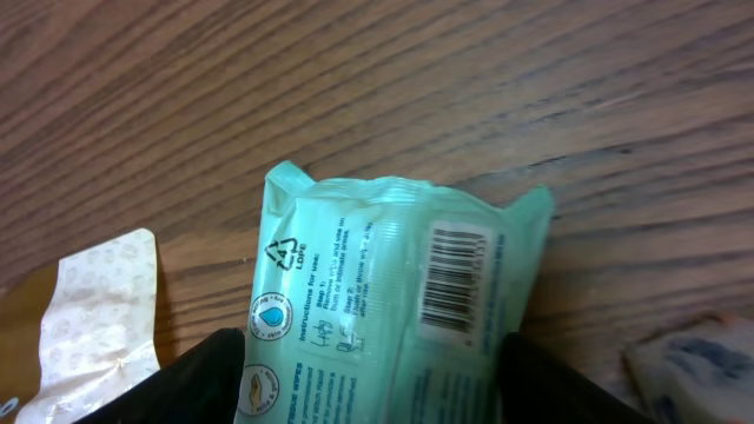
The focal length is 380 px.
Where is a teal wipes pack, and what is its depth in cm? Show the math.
Position in the image: (389, 293)
Opposite edges: (253, 291), (522, 318)
Apparent size = sqrt((522 - 253)^2 + (318 - 291)^2) = 270 px
Real size: about 7.1 cm
Distance = focal length * real size / apparent size = 380 * 7.1 / 270 = 10.0 cm
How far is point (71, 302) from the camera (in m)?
0.137
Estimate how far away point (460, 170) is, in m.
0.115
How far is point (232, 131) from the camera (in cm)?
13.9
